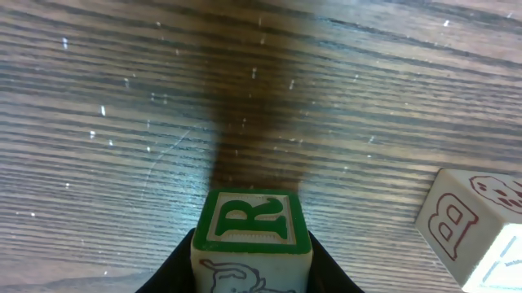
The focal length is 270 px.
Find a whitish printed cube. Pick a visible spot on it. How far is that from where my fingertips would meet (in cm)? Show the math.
Where the fingertips would meet: pixel (258, 242), depth ≈ 9.5 cm
Whitish printed cube: pixel (250, 249), depth ≈ 6.8 cm
Ahead = object depth − fingertip depth = 6.8 − 9.5 = -2.7 cm
Right of the fingertips ≈ -0.2 cm
Down from the fingertips ≈ -0.8 cm
Total distance = √(ahead² + right² + down²) = √((-2.7)² + (-0.2)² + (-0.8)²) = 2.8 cm
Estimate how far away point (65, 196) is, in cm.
10.7
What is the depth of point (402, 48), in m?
0.082
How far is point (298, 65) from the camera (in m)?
0.084
